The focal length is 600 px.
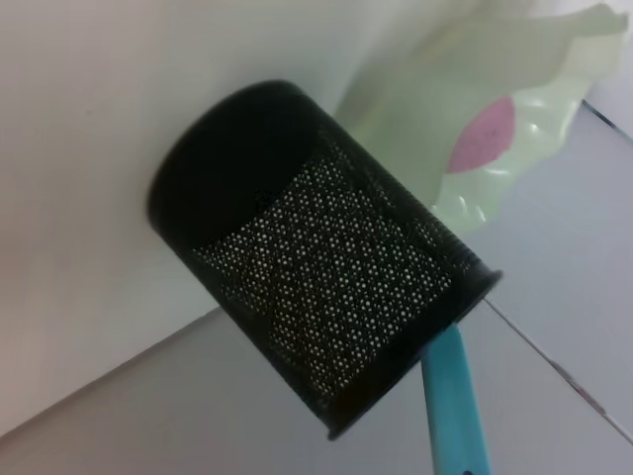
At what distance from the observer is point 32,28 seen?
12.9 centimetres

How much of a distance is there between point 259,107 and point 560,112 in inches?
9.93

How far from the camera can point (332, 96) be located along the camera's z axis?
257 millimetres

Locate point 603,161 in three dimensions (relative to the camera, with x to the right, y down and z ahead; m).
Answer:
(0.305, -0.084, 0.656)

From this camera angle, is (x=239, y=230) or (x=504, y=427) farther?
(x=504, y=427)

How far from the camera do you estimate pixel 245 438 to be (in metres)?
0.313

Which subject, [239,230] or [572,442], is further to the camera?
[572,442]

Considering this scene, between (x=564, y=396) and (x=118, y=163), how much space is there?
342 millimetres

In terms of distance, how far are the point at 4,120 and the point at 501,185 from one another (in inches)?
13.69

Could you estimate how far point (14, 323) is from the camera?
20.9cm

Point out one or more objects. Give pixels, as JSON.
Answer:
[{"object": "blade", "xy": [455, 410]}]

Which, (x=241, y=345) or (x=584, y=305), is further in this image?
(x=584, y=305)

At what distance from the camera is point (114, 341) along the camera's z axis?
0.930 ft

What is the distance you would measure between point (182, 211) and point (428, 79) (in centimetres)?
12.9

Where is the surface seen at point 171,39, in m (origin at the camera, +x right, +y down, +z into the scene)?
(-0.041, -0.054, 0.162)

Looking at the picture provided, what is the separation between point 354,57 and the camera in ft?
0.805

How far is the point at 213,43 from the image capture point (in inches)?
6.91

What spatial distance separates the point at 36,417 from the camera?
0.284 meters
